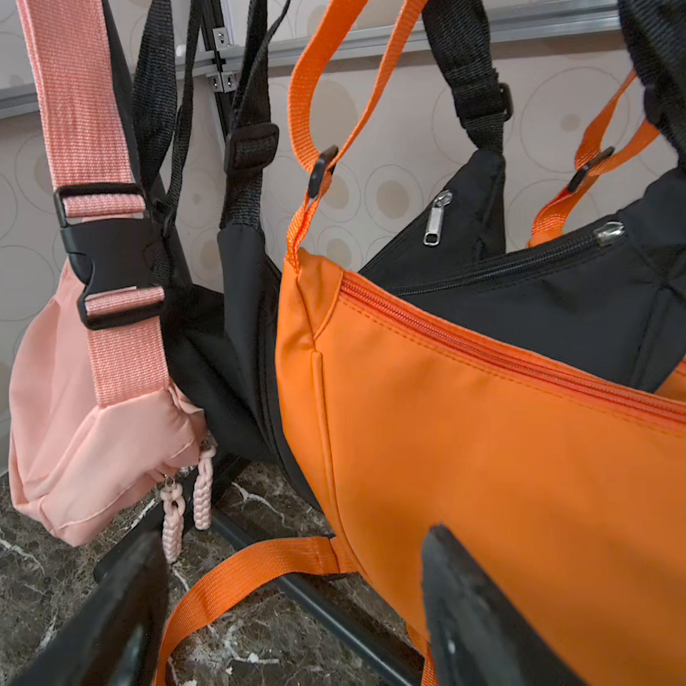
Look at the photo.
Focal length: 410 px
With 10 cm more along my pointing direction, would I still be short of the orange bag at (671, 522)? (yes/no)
no
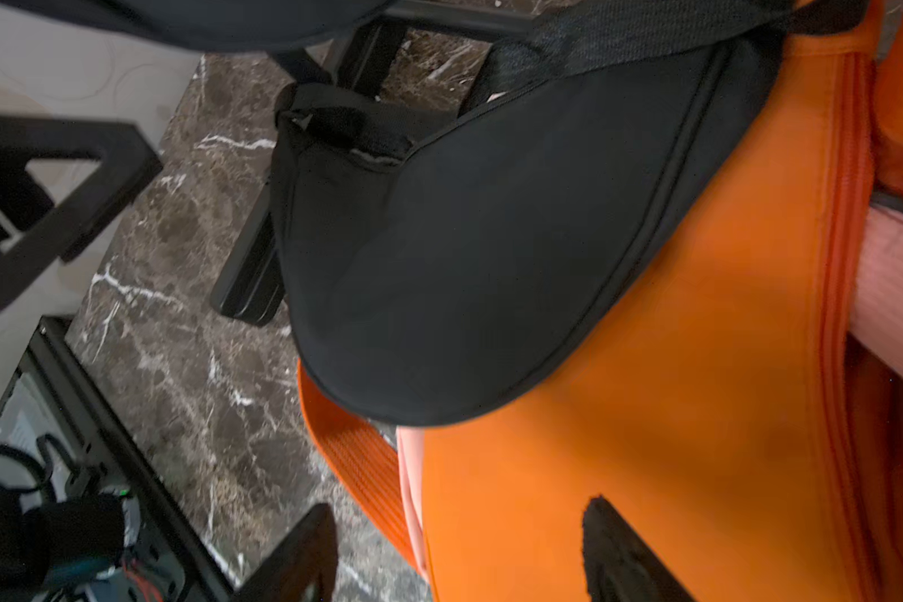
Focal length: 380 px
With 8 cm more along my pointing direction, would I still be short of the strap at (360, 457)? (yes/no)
yes
